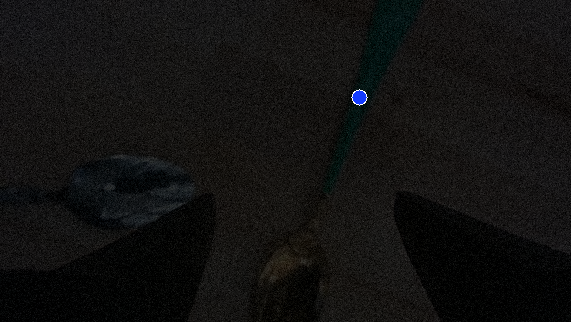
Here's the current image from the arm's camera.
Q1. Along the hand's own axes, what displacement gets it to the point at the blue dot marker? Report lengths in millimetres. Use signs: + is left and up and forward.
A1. -27, 33, 52

